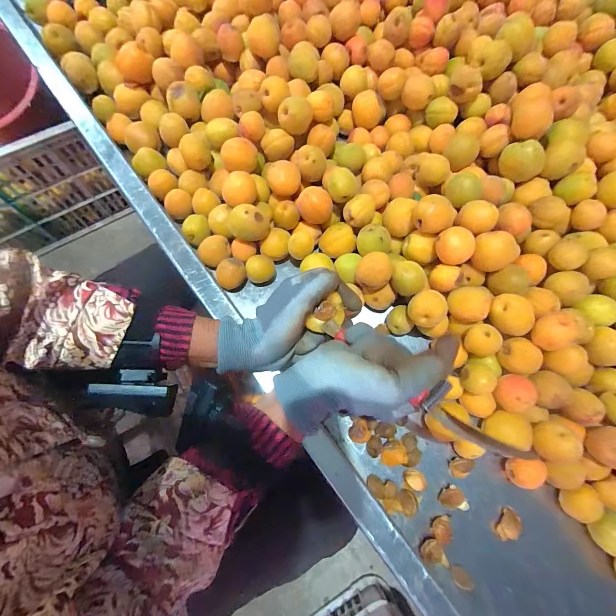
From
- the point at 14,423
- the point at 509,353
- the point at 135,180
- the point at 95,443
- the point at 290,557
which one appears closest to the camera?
the point at 14,423

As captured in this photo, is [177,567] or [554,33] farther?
[554,33]

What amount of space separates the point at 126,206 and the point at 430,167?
78.9cm

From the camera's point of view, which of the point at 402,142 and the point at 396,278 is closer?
the point at 396,278

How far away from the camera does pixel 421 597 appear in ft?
0.872

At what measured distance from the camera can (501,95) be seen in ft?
1.401

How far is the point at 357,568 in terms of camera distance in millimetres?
630

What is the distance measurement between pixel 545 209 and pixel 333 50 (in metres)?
0.362

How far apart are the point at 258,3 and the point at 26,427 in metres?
0.574

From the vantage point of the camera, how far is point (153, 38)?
1.486 ft

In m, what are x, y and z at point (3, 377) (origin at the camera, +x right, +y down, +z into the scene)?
(-0.209, 0.048, 0.212)

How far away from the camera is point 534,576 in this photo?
321 millimetres

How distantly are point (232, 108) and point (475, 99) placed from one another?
1.087 ft

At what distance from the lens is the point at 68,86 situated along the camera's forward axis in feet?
1.374

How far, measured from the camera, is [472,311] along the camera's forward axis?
34.4 centimetres

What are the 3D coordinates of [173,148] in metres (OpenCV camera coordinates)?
(-0.182, -0.214, 0.416)

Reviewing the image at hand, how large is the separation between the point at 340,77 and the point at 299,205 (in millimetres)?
233

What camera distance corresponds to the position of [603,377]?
351mm

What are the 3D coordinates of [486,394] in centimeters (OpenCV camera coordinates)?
(19.9, 9.6, 34.4)

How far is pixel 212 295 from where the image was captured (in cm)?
33.8

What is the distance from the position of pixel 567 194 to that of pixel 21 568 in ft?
1.931

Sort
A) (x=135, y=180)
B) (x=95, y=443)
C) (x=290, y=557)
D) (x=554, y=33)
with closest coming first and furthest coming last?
(x=95, y=443), (x=290, y=557), (x=135, y=180), (x=554, y=33)

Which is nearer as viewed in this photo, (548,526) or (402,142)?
(548,526)
